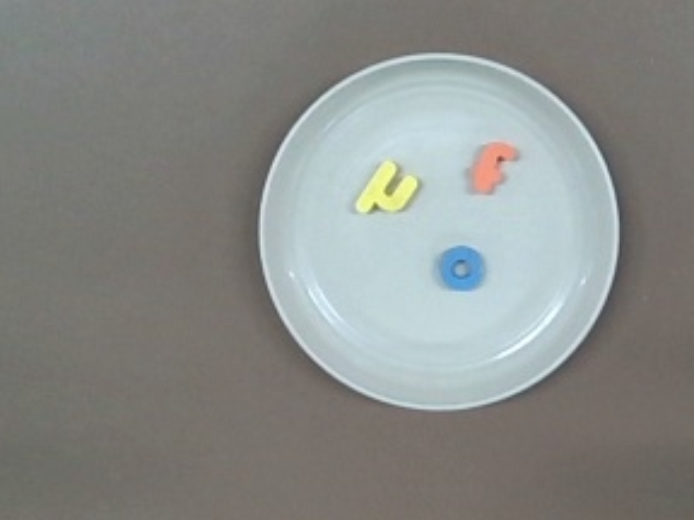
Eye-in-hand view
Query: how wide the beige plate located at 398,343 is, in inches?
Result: Around 7.9 inches
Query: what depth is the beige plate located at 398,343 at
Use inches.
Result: Around 21.5 inches
